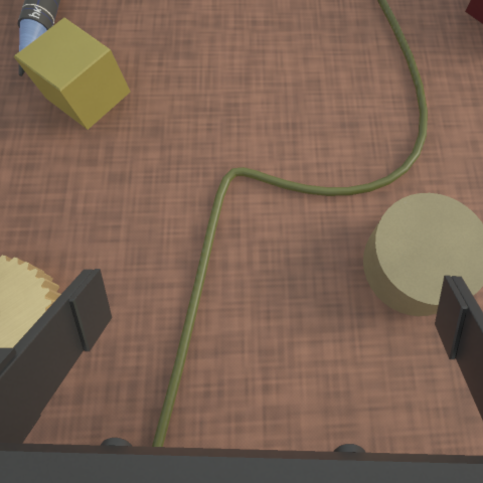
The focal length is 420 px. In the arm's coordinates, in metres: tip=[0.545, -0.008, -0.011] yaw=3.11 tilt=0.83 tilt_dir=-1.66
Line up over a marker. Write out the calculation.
Marker: at (35, 21)
Spot straight below the gripper: (272, 331)
Error right in the picture ≈ -0.145 m
Error up in the picture ≈ 0.173 m
Picture right, in the arm's axes = (cos(yaw), sin(yaw)) = (cos(3.11), sin(3.11)) = (-1.000, 0.032)
Picture up, in the arm's axes = (-sin(yaw), cos(yaw)) = (-0.032, -1.000)
Move = error right × picture right + error up × picture up = -0.145 × (-1.000, 0.032) + 0.173 × (-0.032, -1.000) = (0.139, -0.178) m
New position = tip + move = (0.545, -0.008) + (0.139, -0.178) = (0.684, -0.186) m
Distance to move = √(0.139² + (-0.178)²) = 0.226 m
Lined up already (within 0.02 m)? 0.226 ≥ 0.02, so no
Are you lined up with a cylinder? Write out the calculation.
Cylinder: at (426, 252)
Spot straight below the gripper: (272, 331)
Error right in the picture ≈ 0.070 m
Error up in the picture ≈ 0.034 m
Picture right, in the arm's axes = (cos(yaw), sin(yaw)) = (cos(3.11), sin(3.11)) = (-1.000, 0.032)
Picture up, in the arm's axes = (-sin(yaw), cos(yaw)) = (-0.032, -1.000)
Move = error right × picture right + error up × picture up = 0.070 × (-1.000, 0.032) + 0.034 × (-0.032, -1.000) = (-0.071, -0.032) m
New position = tip + move = (0.545, -0.008) + (-0.071, -0.032) = (0.474, -0.040) m
Distance to move = √((-0.071)² + (-0.032)²) = 0.078 m
Lined up (within 0.02 m)? 0.078 ≥ 0.02, so no
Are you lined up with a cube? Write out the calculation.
Cube: at (74, 72)
Spot straight below the gripper: (272, 331)
Error right in the picture ≈ -0.104 m
Error up in the picture ≈ 0.121 m
Picture right, in the arm's axes = (cos(yaw), sin(yaw)) = (cos(3.11), sin(3.11)) = (-1.000, 0.032)
Picture up, in the arm's axes = (-sin(yaw), cos(yaw)) = (-0.032, -1.000)
Move = error right × picture right + error up × picture up = -0.104 × (-1.000, 0.032) + 0.121 × (-0.032, -1.000) = (0.100, -0.124) m
New position = tip + move = (0.545, -0.008) + (0.100, -0.124) = (0.645, -0.132) m
Distance to move = √(0.100² + (-0.124)²) = 0.159 m
Lined up (within 0.02 m)? 0.159 ≥ 0.02, so no
